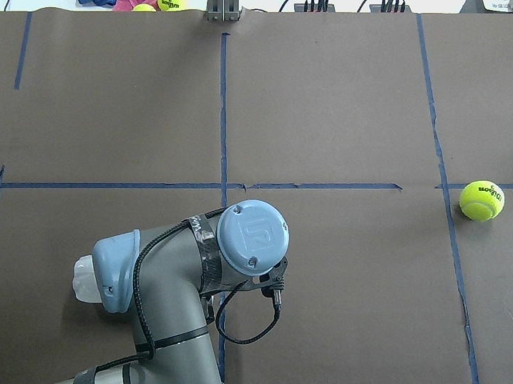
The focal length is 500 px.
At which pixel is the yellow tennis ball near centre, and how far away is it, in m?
(482, 201), 0.825 m
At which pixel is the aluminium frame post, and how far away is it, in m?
(222, 4), 0.990 m
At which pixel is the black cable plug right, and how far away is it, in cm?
(395, 3), 112.6 cm
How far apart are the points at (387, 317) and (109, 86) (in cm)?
67.1
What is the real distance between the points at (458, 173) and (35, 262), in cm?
76.0
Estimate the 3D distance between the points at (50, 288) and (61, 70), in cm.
44.2
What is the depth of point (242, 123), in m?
0.943
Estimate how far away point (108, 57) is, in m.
0.994
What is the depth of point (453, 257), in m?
0.854
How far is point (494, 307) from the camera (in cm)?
82.3
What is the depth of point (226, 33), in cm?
102.0
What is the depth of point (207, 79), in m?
0.978
